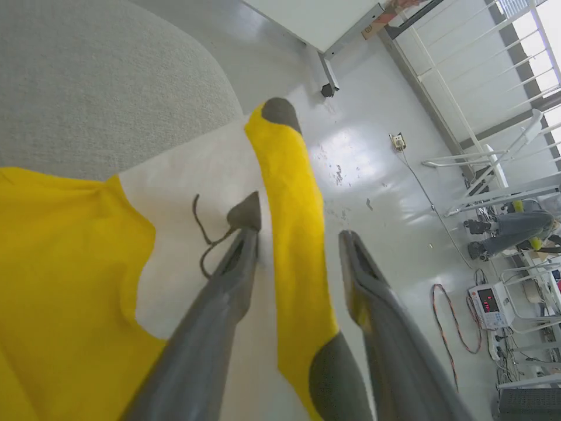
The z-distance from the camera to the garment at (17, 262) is 0.12 meters.
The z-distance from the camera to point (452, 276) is 1.74 meters.
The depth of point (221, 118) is 0.30 meters.
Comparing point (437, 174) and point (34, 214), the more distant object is point (437, 174).
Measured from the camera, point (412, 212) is 1.65 meters away.
